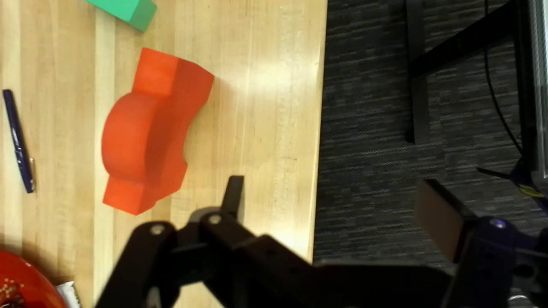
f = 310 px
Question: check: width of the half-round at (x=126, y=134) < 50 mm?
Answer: No

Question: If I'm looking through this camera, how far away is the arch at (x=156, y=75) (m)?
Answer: 0.275 m.

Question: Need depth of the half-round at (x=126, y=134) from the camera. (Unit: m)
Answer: 0.278 m or so.

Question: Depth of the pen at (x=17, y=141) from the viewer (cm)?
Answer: Estimated at 40.8 cm.

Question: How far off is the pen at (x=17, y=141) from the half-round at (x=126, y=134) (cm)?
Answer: 24.0 cm or so.

